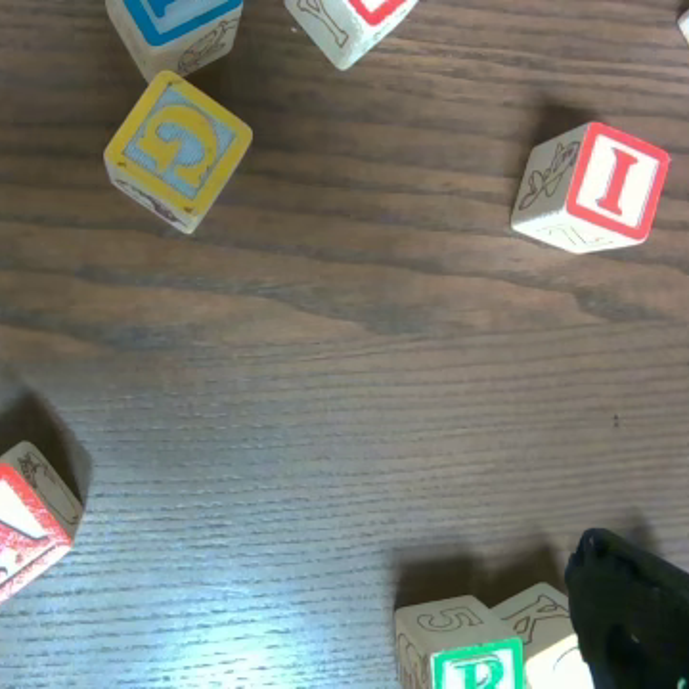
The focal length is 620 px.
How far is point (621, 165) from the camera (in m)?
0.189
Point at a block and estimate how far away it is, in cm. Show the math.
Location: (178, 144)
Opposite edges: (126, 117), (224, 185)
Size in pixels = sqrt((224 - 126)^2 + (185 - 117)^2) = 119 px
True size: about 3.1 cm
Distance from the camera = focal length * true size / size in pixels = 620 * 3.1 / 119 = 16.2 cm
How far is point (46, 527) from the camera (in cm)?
16.3
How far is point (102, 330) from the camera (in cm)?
19.4
